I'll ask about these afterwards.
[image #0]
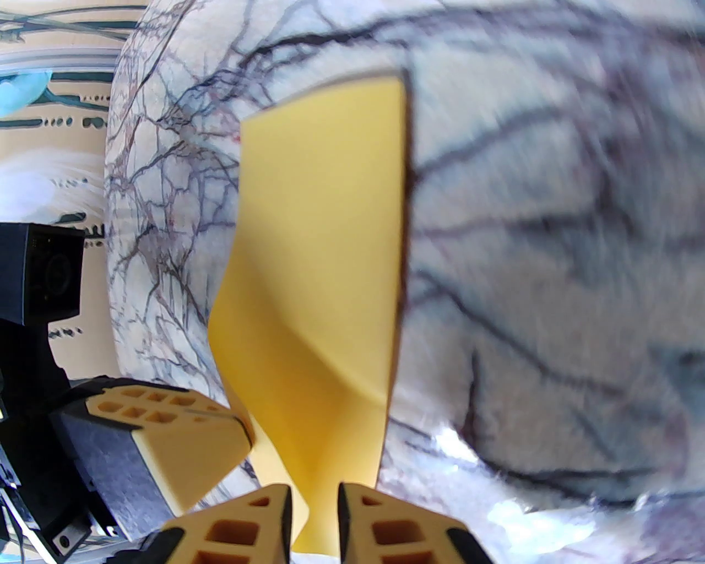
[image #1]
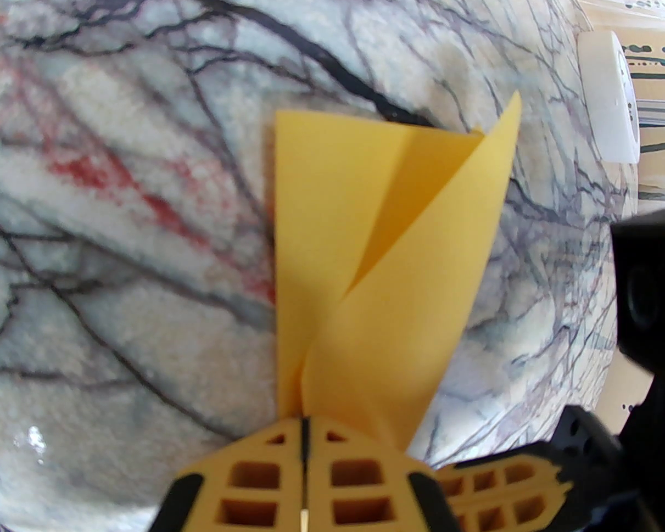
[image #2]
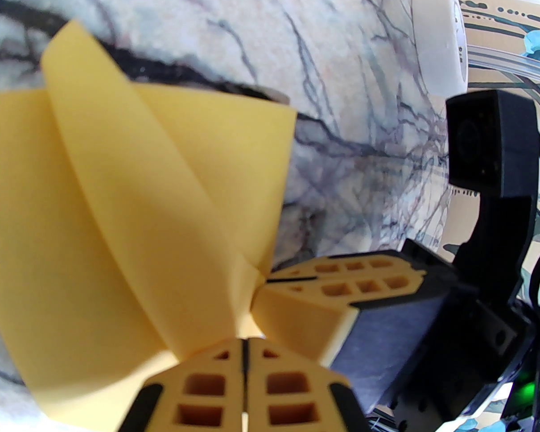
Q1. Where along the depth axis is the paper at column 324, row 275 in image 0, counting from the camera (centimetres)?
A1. 13.1

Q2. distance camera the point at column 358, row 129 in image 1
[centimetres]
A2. 8.5

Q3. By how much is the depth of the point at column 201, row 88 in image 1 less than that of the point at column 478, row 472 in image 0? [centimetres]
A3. 2.7

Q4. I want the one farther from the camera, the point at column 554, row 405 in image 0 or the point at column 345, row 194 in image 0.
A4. point at column 345, row 194 in image 0

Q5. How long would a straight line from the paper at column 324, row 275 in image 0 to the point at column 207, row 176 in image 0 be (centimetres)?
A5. 10.8

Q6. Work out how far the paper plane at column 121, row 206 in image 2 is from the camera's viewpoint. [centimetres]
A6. 5.9

